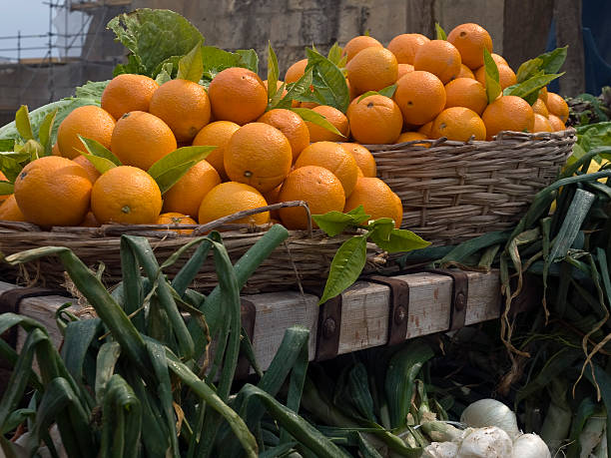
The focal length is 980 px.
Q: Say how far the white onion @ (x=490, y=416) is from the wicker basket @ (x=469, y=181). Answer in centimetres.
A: Best guess: 30.4 centimetres.
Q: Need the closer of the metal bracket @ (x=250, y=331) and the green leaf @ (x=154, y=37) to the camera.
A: The metal bracket.
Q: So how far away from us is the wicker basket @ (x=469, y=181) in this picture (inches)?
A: Close to 50.5 inches.
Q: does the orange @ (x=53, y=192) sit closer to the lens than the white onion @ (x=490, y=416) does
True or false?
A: True
